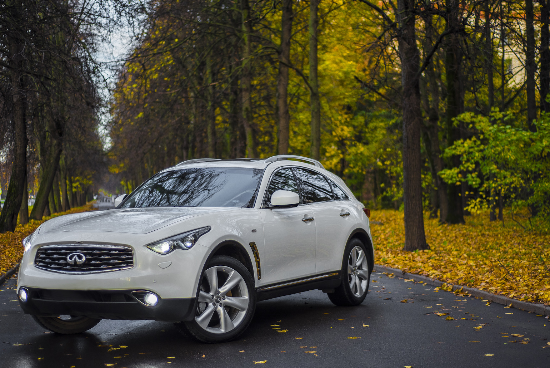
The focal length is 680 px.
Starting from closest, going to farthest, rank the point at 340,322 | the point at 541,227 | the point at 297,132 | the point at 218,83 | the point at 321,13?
the point at 340,322, the point at 541,227, the point at 218,83, the point at 321,13, the point at 297,132

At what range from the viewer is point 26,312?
245 inches

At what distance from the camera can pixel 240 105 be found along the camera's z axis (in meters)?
26.5

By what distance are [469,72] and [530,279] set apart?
706 centimetres

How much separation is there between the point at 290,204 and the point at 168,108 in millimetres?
17821

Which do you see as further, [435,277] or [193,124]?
[193,124]

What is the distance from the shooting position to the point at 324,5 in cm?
2640

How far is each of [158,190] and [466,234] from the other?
14870 millimetres

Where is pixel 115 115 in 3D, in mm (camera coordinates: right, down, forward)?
(-7426, -3183, 31563)

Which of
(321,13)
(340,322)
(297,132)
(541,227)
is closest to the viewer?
(340,322)

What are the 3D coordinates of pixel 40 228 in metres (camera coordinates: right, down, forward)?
(-2.31, 0.44, 6.66)

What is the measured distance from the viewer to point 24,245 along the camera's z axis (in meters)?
6.63

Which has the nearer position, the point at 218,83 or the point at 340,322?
the point at 340,322

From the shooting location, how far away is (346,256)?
855cm

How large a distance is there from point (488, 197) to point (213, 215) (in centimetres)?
1507

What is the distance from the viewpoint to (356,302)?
887 centimetres

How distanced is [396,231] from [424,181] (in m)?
8.02

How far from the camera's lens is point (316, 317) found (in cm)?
802

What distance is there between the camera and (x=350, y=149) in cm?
3344

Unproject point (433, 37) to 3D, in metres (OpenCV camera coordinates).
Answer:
(3.94, -3.64, 16.92)

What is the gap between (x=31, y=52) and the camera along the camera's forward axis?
51.0 ft

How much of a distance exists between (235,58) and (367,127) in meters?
18.1

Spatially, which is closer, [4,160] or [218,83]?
[218,83]
